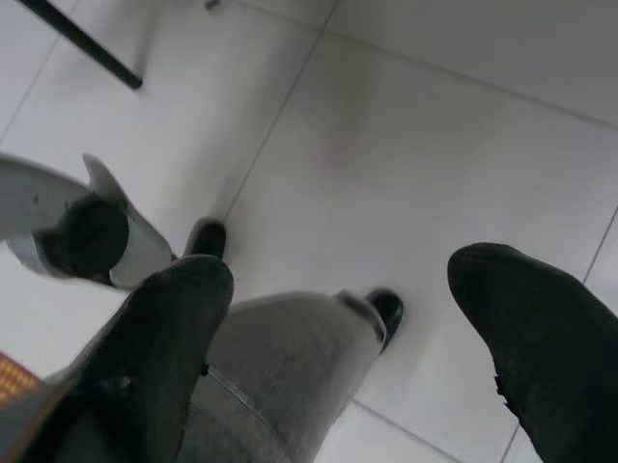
What's the camera depth reading for pixel (14, 232)?
Answer: Approx. 0.326 metres
Which is farther from the spot the photo was taken from, pixel (30, 190) or pixel (582, 313)?
Answer: Pixel (30, 190)
Give me the range from the camera to pixel (352, 230).
Answer: Approx. 0.655 metres
Measure the straight-line distance from pixel (14, 232) to pixel (395, 254).
Answer: Approx. 0.498 metres
Identify whichever of pixel (395, 254) and pixel (249, 77) lies farther from the camera.
Answer: Pixel (249, 77)
Estimate the true distance between pixel (582, 313) and pixel (249, 77).
Answer: Approx. 0.799 metres
